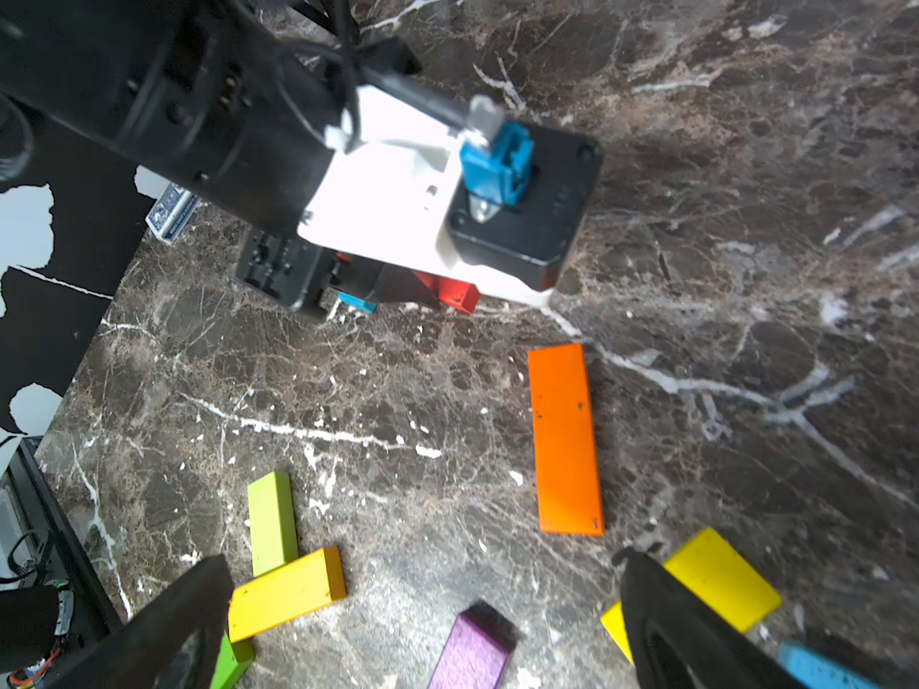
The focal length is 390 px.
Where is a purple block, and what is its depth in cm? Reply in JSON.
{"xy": [471, 654], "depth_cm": 18.9}
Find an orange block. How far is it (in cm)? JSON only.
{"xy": [563, 439], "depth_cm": 19.8}
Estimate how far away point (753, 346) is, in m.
0.183
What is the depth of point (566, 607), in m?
0.188
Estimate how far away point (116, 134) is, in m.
0.109
